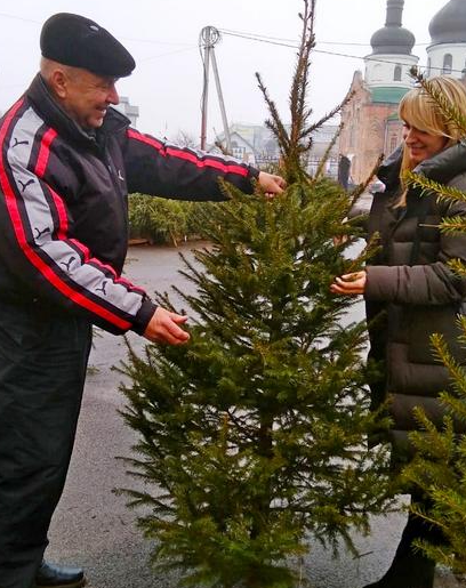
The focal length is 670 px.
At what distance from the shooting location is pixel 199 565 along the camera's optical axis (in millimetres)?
2236

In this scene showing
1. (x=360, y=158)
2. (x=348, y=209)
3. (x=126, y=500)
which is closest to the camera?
(x=348, y=209)

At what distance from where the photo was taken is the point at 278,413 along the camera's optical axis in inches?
93.9

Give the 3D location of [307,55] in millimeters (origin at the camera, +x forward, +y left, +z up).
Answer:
(2538, -288, 918)

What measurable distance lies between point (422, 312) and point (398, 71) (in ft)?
230

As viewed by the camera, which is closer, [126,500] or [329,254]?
[329,254]

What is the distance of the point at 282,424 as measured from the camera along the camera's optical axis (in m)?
2.42

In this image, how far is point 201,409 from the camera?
2434mm

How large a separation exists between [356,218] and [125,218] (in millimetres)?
879

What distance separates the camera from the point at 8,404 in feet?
7.75

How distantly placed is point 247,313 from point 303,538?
32.4 inches

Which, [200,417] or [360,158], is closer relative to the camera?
[200,417]

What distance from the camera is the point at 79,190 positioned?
2282 millimetres

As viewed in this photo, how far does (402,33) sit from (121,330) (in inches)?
2844

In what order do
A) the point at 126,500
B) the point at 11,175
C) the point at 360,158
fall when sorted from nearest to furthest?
1. the point at 11,175
2. the point at 126,500
3. the point at 360,158

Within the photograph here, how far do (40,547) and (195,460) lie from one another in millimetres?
770

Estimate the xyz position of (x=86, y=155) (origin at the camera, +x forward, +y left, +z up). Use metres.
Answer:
(2.32, 0.51, 0.48)

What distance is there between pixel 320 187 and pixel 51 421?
132 centimetres

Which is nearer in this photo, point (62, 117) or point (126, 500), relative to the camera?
point (62, 117)

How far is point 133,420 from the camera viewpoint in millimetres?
2521

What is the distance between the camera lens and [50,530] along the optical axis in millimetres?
3393

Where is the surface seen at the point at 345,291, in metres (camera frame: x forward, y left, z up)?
(2.32, -0.39, 0.01)

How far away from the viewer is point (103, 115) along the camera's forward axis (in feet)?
7.93
